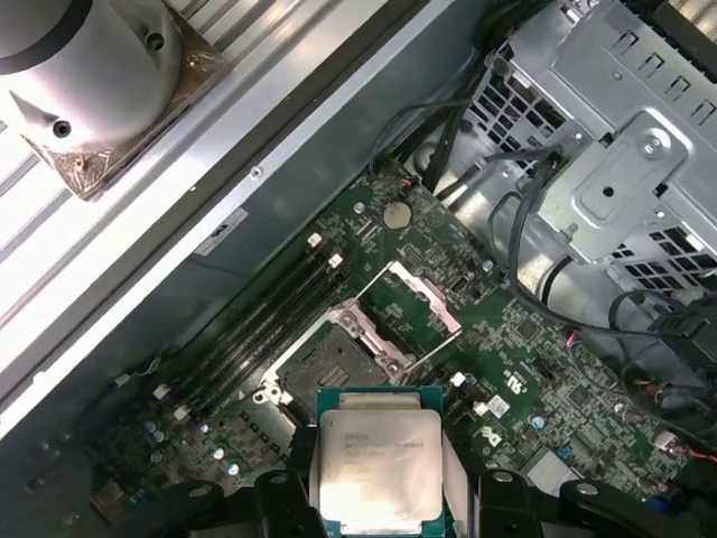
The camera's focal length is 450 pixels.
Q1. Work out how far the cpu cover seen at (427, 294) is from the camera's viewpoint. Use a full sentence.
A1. Along the camera's viewing axis, the cpu cover seen at (427, 294) is 31.0 centimeters out.

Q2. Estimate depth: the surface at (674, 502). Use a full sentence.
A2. The surface at (674, 502) has a depth from the camera of 29.3 centimeters.

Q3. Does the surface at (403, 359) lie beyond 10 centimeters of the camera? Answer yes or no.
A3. yes

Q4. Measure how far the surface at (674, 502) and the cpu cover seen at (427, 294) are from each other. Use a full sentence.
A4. The 3D distance between the surface at (674, 502) and the cpu cover seen at (427, 294) comes to 21.4 centimeters.

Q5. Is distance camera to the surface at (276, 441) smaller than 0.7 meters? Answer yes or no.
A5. yes

